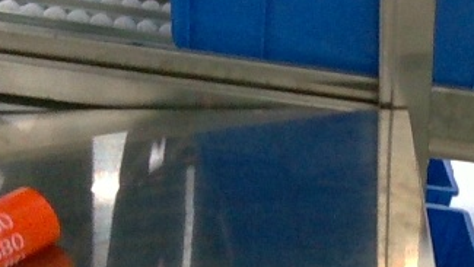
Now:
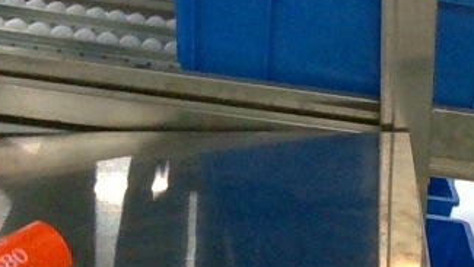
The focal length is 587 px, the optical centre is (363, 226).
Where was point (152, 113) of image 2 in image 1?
[147, 90]
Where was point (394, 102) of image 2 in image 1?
[393, 80]
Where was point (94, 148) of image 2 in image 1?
[86, 125]
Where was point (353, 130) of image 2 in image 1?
[351, 108]
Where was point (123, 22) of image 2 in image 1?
[117, 5]
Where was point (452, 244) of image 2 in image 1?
[452, 232]
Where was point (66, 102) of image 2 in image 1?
[58, 80]
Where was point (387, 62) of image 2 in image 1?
[385, 37]
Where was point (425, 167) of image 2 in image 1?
[424, 146]
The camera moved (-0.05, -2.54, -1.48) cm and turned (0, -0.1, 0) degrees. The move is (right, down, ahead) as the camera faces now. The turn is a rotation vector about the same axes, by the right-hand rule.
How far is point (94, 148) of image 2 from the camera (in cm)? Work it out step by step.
Match in image 1: (86, 125)
Lens distortion: small
Without the rotation = (86, 125) rotated by (0, 0.1, 0) degrees = (87, 125)
Parallax in y = 125 - 148 = -23 px
Pixels from centre = 125 - 226 = -101 px
Depth = (focal length * move down - pixels from centre * move ahead) / parallax = (587 * (-2.54) - (-101) * (-1.48)) / (-23) = (-1490.98 - 149.48) / (-23) = -1640.46 / (-23) = 71.3 cm
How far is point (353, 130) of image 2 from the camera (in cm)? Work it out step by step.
Match in image 1: (351, 108)
Lens distortion: small
Without the rotation = (351, 108) rotated by (0, 0.1, 0) degrees = (352, 108)
Parallax in y = 108 - 130 = -22 px
Pixels from centre = 108 - 226 = -118 px
Depth = (focal length * move down - pixels from centre * move ahead) / parallax = (587 * (-2.54) - (-118) * (-1.48)) / (-22) = (-1490.98 - 174.64) / (-22) = -1665.62 / (-22) = 75.7 cm
